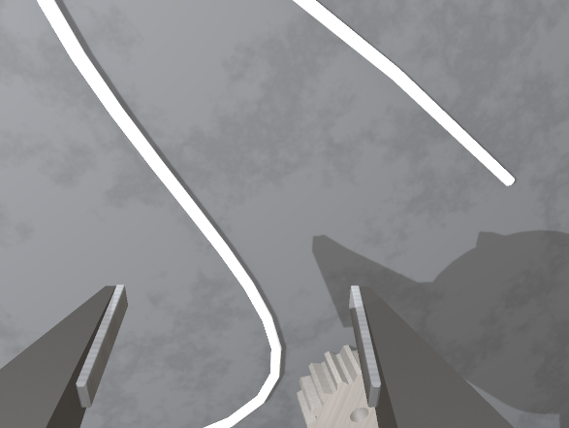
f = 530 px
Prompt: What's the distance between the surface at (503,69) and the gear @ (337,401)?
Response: Approximately 6.6 in.

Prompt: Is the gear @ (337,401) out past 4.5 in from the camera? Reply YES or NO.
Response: YES.

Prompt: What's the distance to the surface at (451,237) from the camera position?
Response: Approximately 10.0 in.

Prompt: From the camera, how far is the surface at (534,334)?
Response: Approximately 11.8 in.

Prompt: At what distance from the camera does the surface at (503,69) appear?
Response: Approximately 8.7 in.

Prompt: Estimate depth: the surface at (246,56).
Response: Approximately 7.7 in.

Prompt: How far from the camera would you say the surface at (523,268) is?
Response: Approximately 10.8 in.

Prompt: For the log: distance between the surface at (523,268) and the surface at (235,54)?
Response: Approximately 7.2 in.

